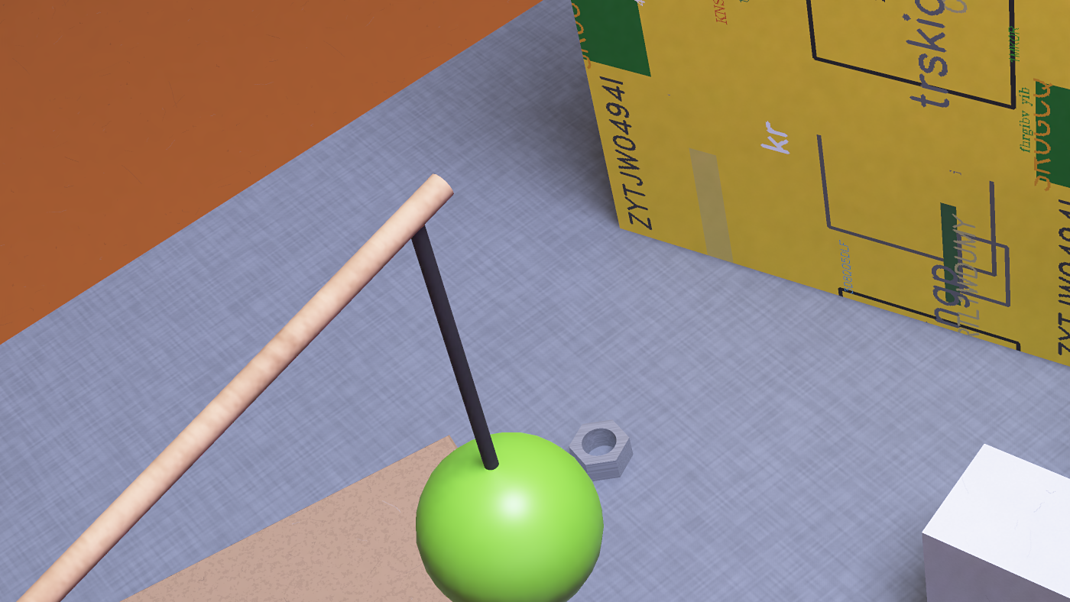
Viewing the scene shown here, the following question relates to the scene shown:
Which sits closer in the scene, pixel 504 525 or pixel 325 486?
pixel 504 525

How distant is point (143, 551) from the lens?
0.767 meters

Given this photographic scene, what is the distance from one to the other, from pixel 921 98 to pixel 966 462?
0.132 metres

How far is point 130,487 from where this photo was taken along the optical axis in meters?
0.353

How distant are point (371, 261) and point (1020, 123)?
0.361 m

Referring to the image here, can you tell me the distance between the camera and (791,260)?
2.594ft

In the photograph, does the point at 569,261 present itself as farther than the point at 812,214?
Yes

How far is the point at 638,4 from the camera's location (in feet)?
2.405

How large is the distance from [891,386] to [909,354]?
1.6 cm

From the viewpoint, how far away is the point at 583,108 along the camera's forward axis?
89.1 cm

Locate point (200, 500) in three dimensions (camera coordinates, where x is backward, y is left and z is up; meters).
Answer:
(-0.780, 0.126, -0.075)

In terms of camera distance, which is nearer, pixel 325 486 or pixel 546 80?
pixel 325 486

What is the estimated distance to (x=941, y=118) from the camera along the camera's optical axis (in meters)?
0.691

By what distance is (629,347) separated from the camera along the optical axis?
0.792 metres

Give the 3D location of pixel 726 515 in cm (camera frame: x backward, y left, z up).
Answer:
(-73.1, -6.7, -7.5)

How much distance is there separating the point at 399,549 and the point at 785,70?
0.692ft

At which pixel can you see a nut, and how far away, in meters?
[598, 438], 0.759 meters

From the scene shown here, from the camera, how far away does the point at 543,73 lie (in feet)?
2.989
